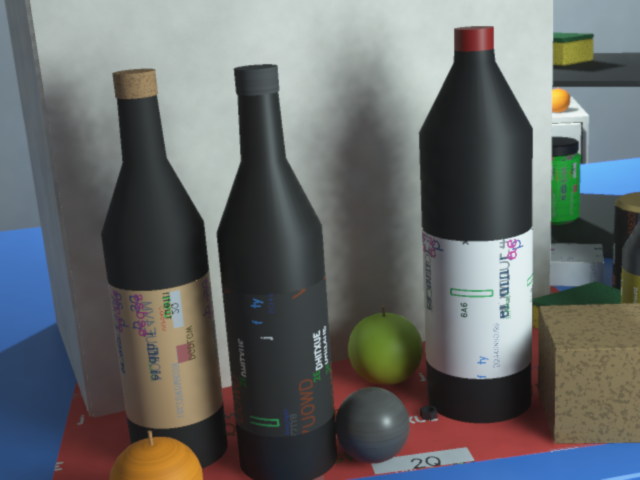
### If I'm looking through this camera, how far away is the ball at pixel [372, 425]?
The distance from the camera to the ball at pixel [372, 425] is 26.2 in.

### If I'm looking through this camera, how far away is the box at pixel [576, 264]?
The distance from the camera to the box at pixel [576, 264] is 39.8 in.

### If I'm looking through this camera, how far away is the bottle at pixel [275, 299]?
The distance from the camera to the bottle at pixel [275, 299] is 24.8 in.

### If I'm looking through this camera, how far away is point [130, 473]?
The distance from the camera to point [130, 473] is 23.8 in.

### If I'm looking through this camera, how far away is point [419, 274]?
The distance from the camera to point [419, 274] is 34.7 in.

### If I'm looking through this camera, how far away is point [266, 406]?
The distance from the camera to point [266, 406] is 25.8 in.

